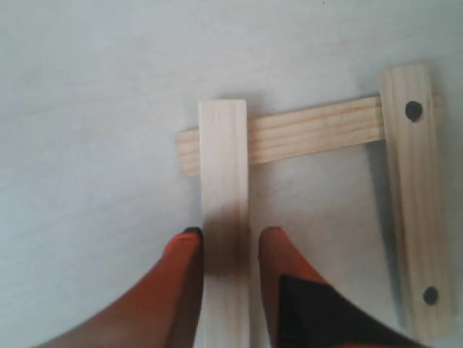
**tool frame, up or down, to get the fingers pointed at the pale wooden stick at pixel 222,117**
up

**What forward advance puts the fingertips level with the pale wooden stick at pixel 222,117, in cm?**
1.6

